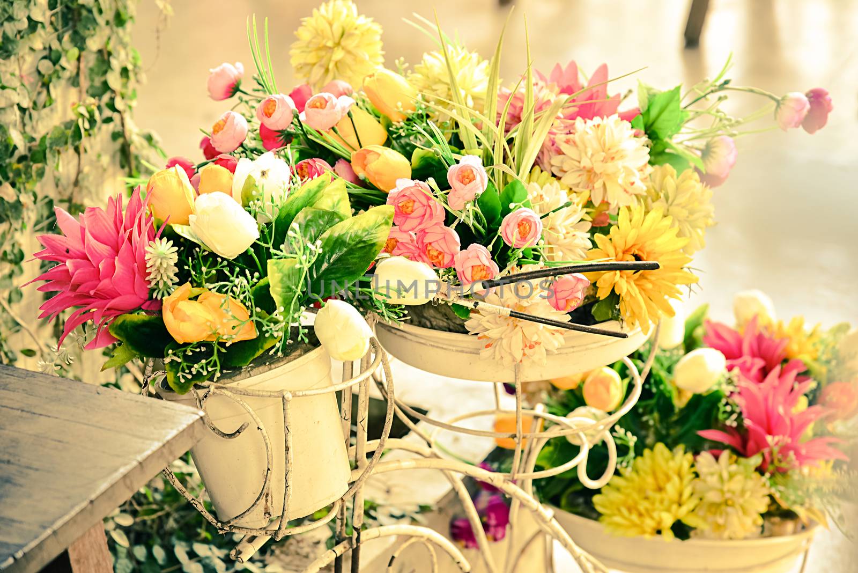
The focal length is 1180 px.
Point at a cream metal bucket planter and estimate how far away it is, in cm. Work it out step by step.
Pixel: (267, 439)
Edge pixels: (236, 523), (315, 348)
Size in the image = √((315 - 236)² + (523 - 348)²) = 192 px
True size ≈ 17.4 cm
Distance = focal length × true size / size in the image = 1180 × 17.4 / 192 = 106.9 cm
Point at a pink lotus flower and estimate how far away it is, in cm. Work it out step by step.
Pixel: (98, 266)
Edge pixels: (62, 343), (137, 189)
Size in the image = √((137 - 62)² + (343 - 189)²) = 171 px
True size ≈ 14.4 cm
Distance = focal length × true size / size in the image = 1180 × 14.4 / 171 = 99.4 cm
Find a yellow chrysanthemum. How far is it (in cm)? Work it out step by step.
Pixel: (643, 248)
Edge pixels: (638, 205), (647, 331)
Size in the image = √((647 - 638)² + (331 - 205)²) = 126 px
True size ≈ 12.2 cm
Distance = focal length × true size / size in the image = 1180 × 12.2 / 126 = 114.3 cm
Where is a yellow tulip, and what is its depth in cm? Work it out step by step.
Pixel: (206, 317)
Edge pixels: (161, 309), (255, 326)
Size in the image = √((255 - 161)² + (326 - 309)²) = 96 px
True size ≈ 7.8 cm
Distance = focal length × true size / size in the image = 1180 × 7.8 / 96 = 95.9 cm
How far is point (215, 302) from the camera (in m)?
0.981
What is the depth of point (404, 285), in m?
1.048
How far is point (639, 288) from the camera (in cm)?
114.4
